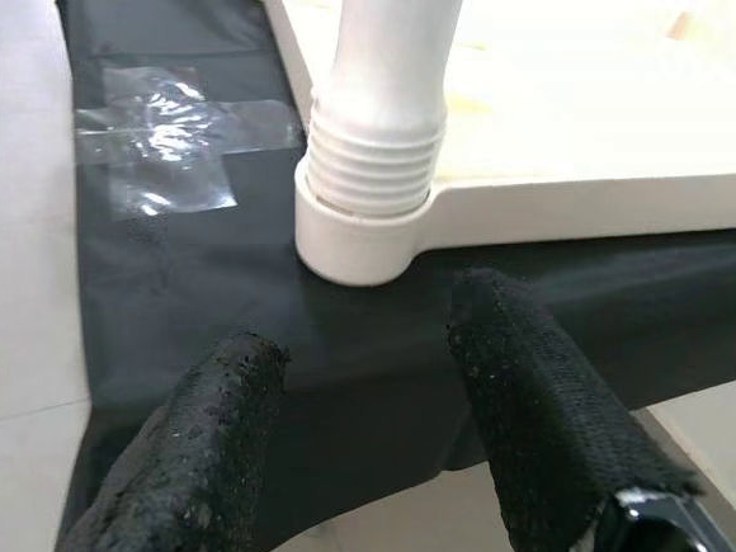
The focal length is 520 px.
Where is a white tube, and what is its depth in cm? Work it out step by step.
Position in the image: (378, 107)
Edge pixels: (316, 94), (445, 112)
Size in pixels = sqrt((445 - 316)^2 + (112 - 94)^2) = 130 px
Actual size ≈ 4.1 cm
Depth = focal length * actual size / size in pixels = 520 * 4.1 / 130 = 16.4 cm
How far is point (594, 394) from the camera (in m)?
0.064
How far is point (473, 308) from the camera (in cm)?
8.9
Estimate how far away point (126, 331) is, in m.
0.176
